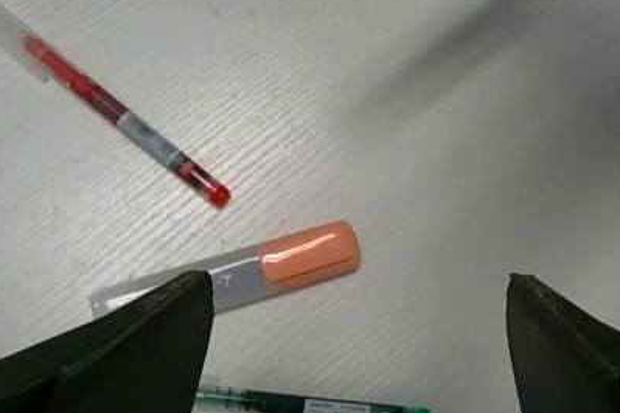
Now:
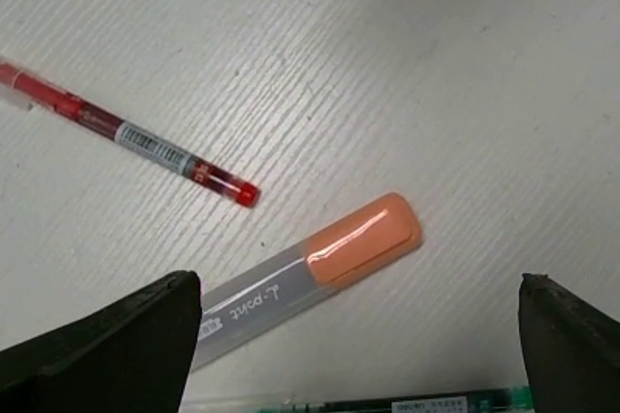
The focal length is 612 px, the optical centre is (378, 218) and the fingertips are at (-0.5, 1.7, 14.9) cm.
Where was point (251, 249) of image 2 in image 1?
[212, 243]
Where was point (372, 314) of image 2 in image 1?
[304, 320]
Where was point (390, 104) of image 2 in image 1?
[354, 152]
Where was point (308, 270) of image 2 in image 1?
[260, 268]
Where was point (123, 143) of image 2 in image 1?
[123, 128]
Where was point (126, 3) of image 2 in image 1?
[155, 18]
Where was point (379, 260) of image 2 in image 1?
[321, 272]
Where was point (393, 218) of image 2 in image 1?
[340, 240]
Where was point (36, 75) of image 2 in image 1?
[61, 54]
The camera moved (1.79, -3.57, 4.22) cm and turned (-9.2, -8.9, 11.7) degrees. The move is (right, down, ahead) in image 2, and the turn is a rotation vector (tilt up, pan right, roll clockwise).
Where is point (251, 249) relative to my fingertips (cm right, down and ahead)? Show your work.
Match in image 1: (212, 243)
Lens distortion: small
Without the rotation = (212, 243) rotated by (9.2, 8.9, -11.7) degrees = (308, 168)
Disparity in y = 168 - 249 = -81 px
Pixels from centre = 168 - 218 = -50 px
Depth = (focal length · move down - pixels from centre · move ahead) / disparity = (612 · (-3.57) - (-50) · 4.22) / (-81) = (-2184.84 - (-211)) / (-81) = -1973.84 / (-81) = 24.4 cm
Right of the camera = (x - centre x) · depth / focal length = (251 - 378) · 24.4 / 612 = -5.1 cm
Down from the camera = (y - centre y) · depth / focal length = (249 - 218) · 24.4 / 612 = 1.2 cm
Offset = (right, down, depth) - fingertips = (-5.1, 1.2, 24.4) - (-0.5, 1.7, 14.9) = (-4.6, -0.5, 9.5) cm
Between the fingers? no
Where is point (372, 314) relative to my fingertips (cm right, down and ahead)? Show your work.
Match in image 1: (304, 320)
Lens distortion: small
Without the rotation = (304, 320) rotated by (9.2, 8.9, -11.7) degrees = (411, 224)
Disparity in y = 224 - 314 = -90 px
Pixels from centre = 224 - 218 = 6 px
Depth = (focal length · move down - pixels from centre · move ahead) / disparity = (612 · (-3.57) - 6 · 4.22) / (-90) = (-2184.84 - 25.32) / (-90) = -2210.16 / (-90) = 24.6 cm
Right of the camera = (x - centre x) · depth / focal length = (372 - 378) · 24.6 / 612 = -0.2 cm
Down from the camera = (y - centre y) · depth / focal length = (314 - 218) · 24.6 / 612 = 3.9 cm
Offset = (right, down, depth) - fingertips = (-0.2, 3.9, 24.6) - (-0.5, 1.7, 14.9) = (0.3, 2.2, 9.7) cm
Between the fingers? no
